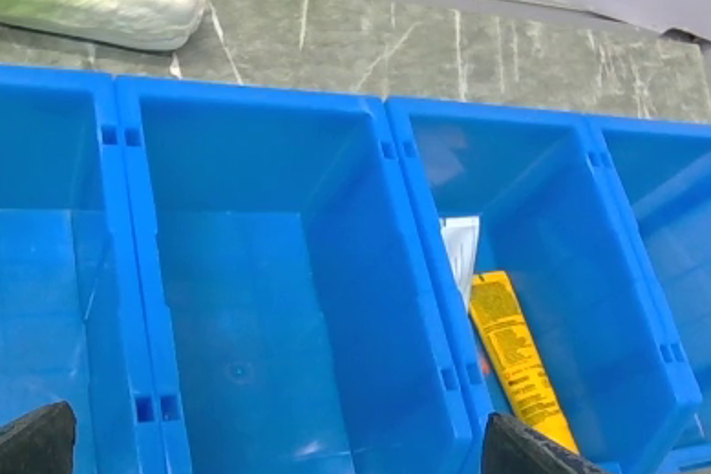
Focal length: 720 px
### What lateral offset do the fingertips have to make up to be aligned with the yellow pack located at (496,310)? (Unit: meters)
0.140 meters to the right

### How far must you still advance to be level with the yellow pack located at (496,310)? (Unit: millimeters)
265 millimeters

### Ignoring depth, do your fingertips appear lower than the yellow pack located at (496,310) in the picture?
yes

